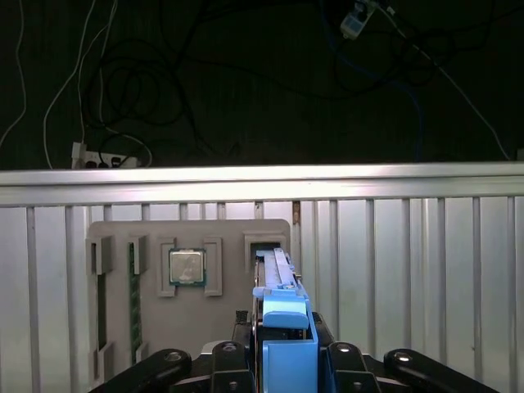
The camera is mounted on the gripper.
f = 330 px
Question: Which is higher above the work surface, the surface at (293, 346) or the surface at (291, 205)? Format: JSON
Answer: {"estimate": "surface at (293, 346)"}

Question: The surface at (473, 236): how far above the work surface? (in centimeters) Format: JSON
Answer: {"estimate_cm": 0.0}

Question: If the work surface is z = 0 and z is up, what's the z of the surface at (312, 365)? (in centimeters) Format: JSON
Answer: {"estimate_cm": 23.2}

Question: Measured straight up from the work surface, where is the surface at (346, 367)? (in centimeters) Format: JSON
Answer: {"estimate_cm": 24.9}

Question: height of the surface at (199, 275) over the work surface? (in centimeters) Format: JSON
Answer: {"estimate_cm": 2.1}

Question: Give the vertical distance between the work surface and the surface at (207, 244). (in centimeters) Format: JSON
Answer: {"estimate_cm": 1.8}

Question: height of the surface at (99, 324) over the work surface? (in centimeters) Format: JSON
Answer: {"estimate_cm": 1.9}

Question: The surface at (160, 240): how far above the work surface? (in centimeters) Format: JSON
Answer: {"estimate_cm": 1.8}

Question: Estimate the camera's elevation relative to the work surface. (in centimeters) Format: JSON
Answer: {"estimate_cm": 34.6}

